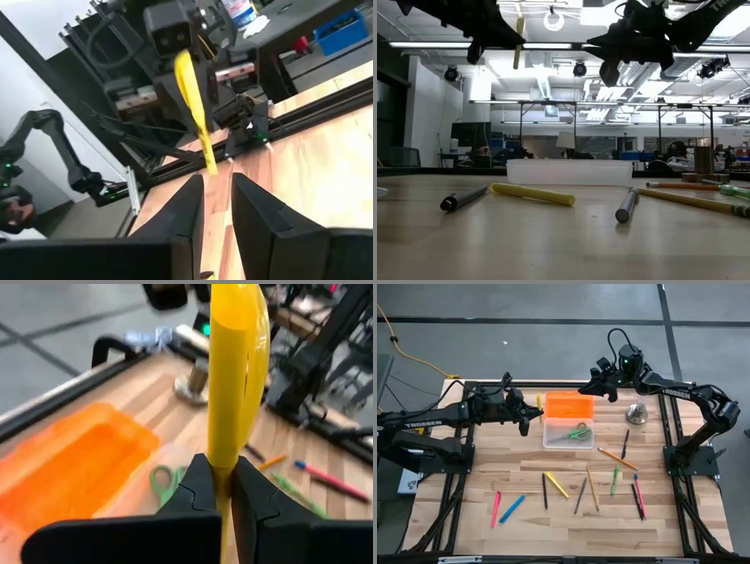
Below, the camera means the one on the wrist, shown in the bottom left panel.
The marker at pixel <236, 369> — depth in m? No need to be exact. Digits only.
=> 0.08
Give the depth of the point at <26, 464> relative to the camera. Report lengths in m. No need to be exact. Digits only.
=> 0.35
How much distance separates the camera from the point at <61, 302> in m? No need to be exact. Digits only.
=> 2.53
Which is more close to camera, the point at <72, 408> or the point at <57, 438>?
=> point at <57, 438>
